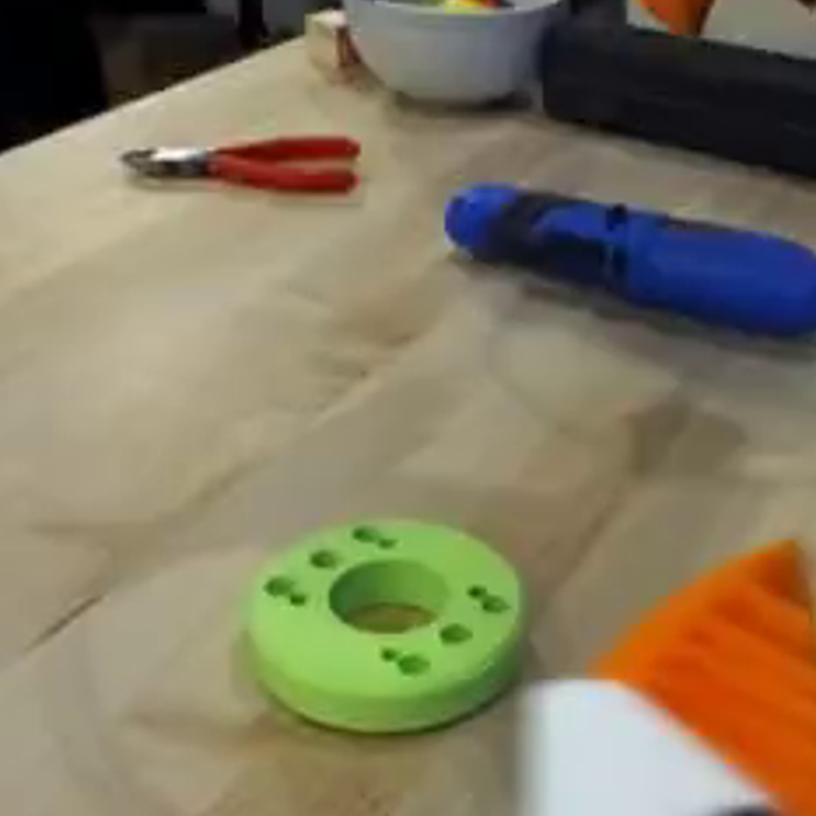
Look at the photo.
Q: In the real world, how wide is the bright green disc (mm)? Tell me briefly.
A: 84 mm or so.
Q: Between the bright green disc at (x=383, y=607) and the white bowl at (x=453, y=57), how far is it (mm)? Tell me briefly.
A: I get 506 mm.
Q: Compute the depth of the bright green disc in camera coordinates. Answer in mm. Tell me briefly.
A: The camera is 429 mm from the bright green disc.
Q: Looking at this photo, is the white bowl or the blue screwdriver farther from where the picture was taken? Tell me briefly.
A: The white bowl sits farther back.
